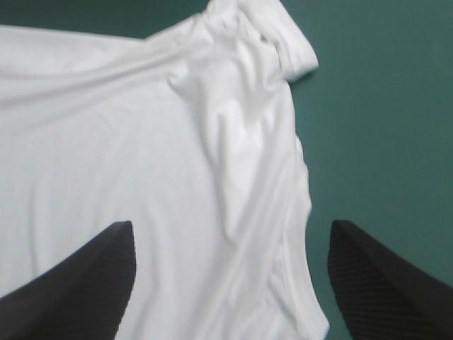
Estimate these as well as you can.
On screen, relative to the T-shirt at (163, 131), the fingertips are lower.
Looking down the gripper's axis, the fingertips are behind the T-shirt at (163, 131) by 28.9 centimeters.
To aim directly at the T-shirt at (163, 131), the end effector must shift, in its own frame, down.
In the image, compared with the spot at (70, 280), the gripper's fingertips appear higher.
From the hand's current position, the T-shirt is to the left.
